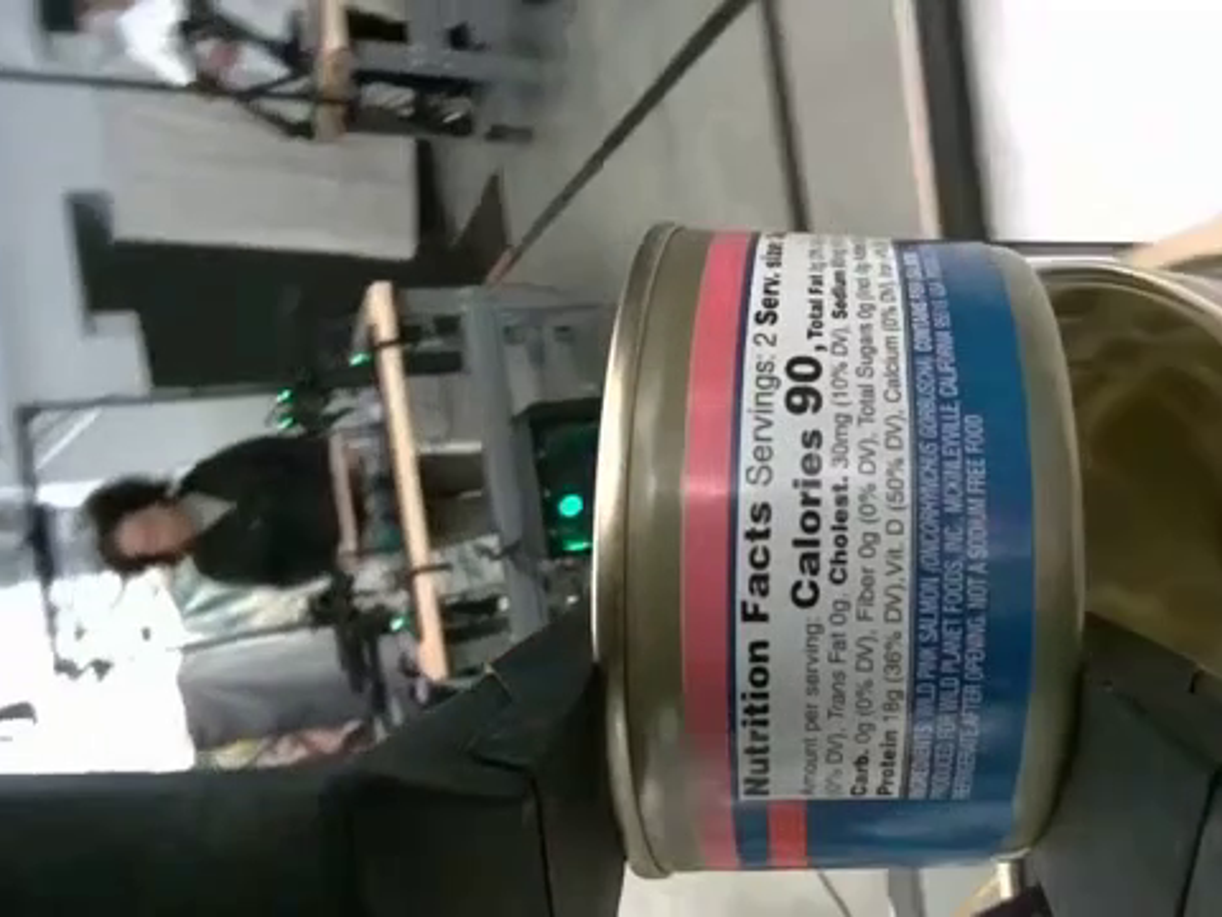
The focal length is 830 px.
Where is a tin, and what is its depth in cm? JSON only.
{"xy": [836, 597], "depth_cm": 7.2}
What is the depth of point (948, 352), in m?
0.078
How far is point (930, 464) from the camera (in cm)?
7.3
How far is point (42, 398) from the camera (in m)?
3.268
